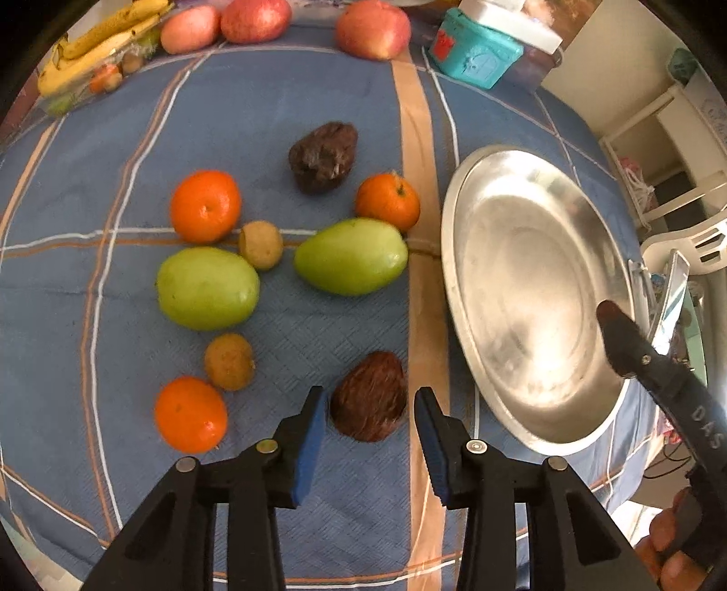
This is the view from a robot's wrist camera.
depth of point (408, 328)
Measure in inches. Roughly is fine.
Point (408, 328) sits about 6 inches away.
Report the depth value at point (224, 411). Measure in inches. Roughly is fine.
Close to 4 inches.
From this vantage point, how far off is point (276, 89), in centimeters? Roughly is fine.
Depth: 15 centimeters.
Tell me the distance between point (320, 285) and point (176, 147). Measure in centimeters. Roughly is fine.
Straight line: 15 centimeters.
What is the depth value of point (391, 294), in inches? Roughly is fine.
It's 6 inches away.
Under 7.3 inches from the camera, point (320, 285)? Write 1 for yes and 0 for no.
1
